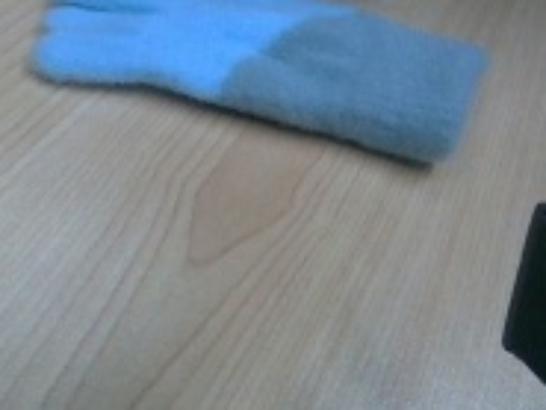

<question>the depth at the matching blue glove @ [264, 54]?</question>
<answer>194 millimetres.</answer>
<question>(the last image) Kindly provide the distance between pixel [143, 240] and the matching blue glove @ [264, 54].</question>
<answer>74 millimetres.</answer>
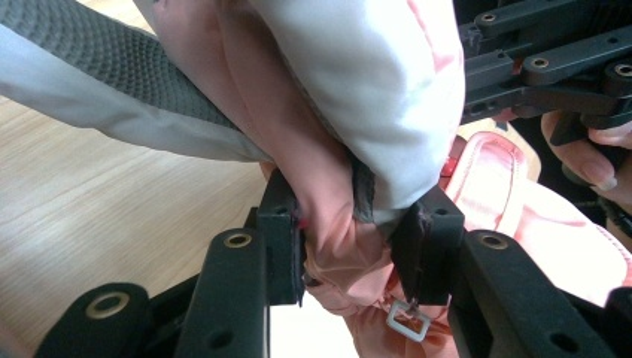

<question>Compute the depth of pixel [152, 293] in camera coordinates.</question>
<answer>209 millimetres.</answer>
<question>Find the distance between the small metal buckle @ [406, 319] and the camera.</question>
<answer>96 millimetres.</answer>
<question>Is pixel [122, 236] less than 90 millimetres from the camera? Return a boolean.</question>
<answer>False</answer>
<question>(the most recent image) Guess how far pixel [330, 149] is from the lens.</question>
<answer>83 millimetres.</answer>
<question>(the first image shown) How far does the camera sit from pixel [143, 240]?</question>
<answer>152 millimetres.</answer>
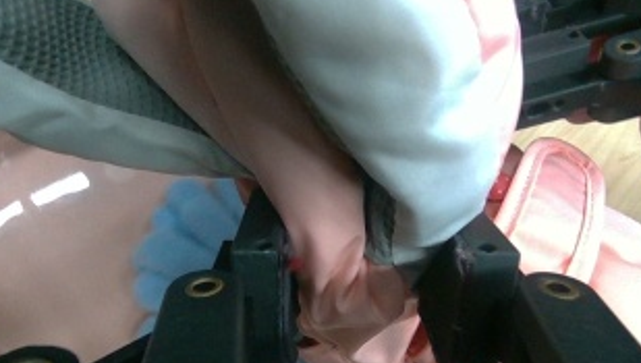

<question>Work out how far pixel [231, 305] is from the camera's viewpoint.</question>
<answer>66 millimetres.</answer>
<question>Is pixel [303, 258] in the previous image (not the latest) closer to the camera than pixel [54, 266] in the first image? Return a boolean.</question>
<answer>True</answer>
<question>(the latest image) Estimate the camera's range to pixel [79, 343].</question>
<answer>198 millimetres.</answer>
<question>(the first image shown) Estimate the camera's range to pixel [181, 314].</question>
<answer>140 millimetres.</answer>
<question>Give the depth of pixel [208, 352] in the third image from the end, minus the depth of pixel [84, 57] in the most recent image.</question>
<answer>51 millimetres.</answer>
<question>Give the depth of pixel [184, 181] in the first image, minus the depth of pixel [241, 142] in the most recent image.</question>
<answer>85 millimetres.</answer>
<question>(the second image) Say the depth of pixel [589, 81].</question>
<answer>116 millimetres.</answer>
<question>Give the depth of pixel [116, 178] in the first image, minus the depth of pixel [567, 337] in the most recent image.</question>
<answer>104 millimetres.</answer>
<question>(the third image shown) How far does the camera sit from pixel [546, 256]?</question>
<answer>96 millimetres.</answer>
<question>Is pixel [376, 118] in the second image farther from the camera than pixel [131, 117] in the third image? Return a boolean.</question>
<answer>False</answer>
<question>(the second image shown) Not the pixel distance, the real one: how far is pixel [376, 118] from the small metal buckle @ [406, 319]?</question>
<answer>64 millimetres.</answer>
